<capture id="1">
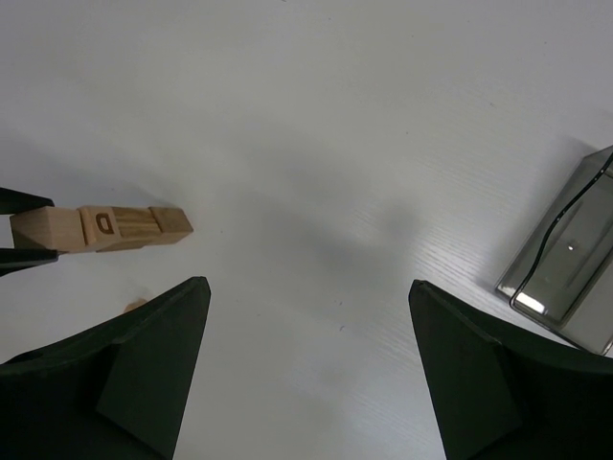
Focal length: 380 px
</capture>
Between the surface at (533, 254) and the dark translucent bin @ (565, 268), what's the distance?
1.3 inches
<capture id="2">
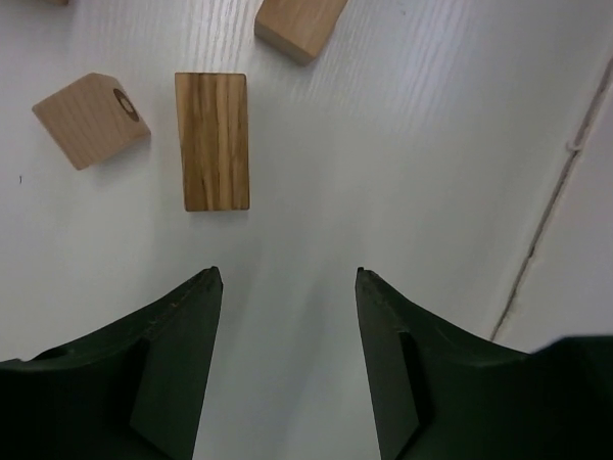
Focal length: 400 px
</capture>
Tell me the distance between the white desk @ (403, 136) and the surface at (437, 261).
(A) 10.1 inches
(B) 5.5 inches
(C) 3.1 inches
C
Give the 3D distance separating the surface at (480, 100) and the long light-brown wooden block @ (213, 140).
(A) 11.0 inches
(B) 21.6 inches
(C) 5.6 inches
C
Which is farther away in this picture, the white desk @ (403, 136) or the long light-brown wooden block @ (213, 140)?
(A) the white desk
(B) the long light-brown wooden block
A
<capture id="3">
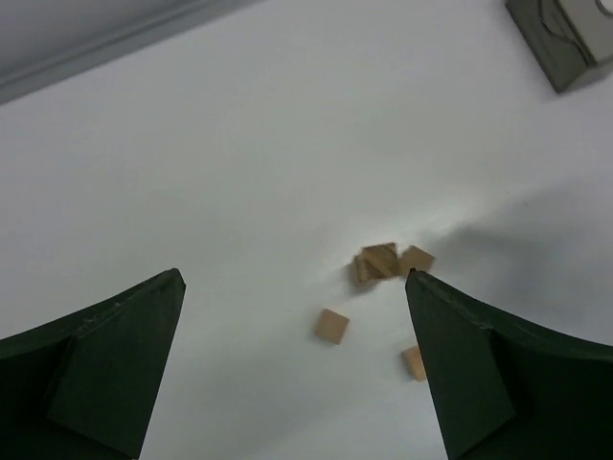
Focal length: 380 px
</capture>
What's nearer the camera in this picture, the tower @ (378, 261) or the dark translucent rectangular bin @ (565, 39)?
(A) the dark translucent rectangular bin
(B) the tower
B
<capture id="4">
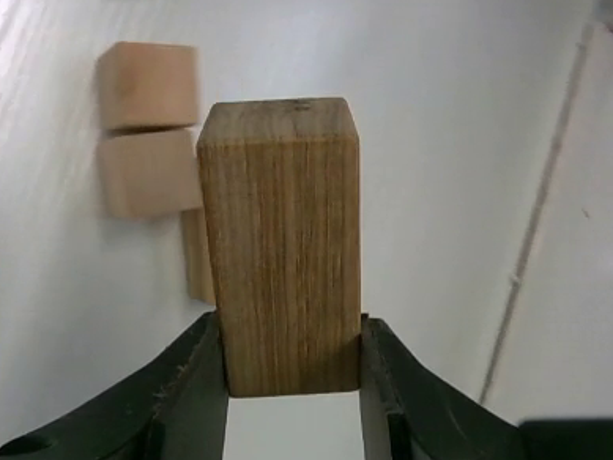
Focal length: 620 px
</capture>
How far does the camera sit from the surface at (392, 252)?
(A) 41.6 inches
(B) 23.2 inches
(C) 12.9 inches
C
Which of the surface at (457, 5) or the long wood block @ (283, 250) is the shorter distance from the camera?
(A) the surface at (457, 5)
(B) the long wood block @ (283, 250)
B
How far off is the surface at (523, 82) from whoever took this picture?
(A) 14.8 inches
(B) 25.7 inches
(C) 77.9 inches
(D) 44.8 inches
A
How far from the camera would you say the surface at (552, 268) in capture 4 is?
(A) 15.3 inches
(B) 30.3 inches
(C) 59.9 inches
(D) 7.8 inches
A
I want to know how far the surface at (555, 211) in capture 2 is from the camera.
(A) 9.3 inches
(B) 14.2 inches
A
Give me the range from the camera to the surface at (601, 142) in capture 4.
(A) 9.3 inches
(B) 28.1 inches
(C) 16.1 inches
C
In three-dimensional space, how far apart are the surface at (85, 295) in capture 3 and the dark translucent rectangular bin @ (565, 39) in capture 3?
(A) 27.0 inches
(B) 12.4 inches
A
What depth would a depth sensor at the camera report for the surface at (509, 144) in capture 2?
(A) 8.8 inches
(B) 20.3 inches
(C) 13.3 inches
A
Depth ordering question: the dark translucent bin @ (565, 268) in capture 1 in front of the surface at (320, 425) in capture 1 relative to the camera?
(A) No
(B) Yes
B
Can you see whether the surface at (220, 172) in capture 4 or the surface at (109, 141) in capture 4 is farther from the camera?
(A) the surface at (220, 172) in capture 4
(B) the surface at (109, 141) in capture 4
B
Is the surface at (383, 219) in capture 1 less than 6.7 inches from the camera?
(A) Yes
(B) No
B
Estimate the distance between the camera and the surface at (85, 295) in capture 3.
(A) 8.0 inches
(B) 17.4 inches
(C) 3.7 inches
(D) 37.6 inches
B
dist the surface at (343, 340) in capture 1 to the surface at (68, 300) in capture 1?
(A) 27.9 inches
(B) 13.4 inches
B
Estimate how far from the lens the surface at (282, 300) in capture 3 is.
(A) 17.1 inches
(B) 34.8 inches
A
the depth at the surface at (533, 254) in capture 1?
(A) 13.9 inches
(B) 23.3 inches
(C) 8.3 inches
A
